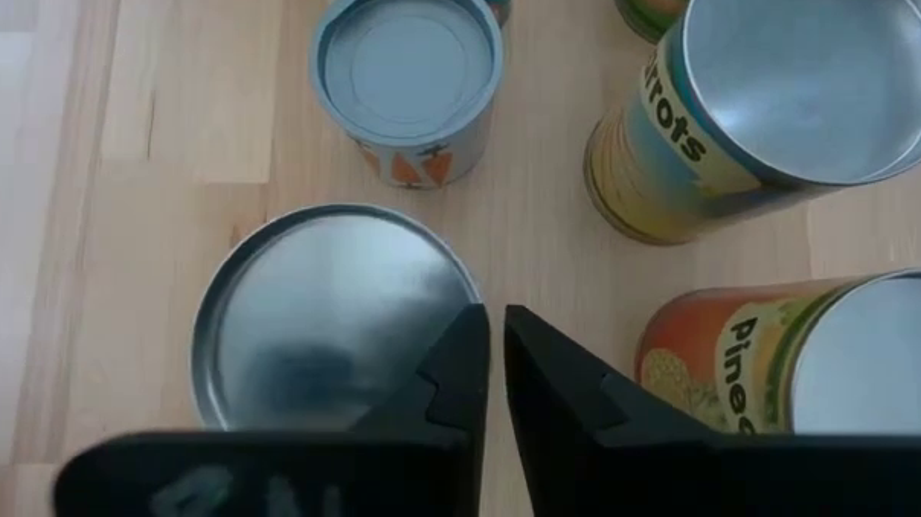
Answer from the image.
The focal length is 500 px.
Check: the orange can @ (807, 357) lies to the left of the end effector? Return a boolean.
false
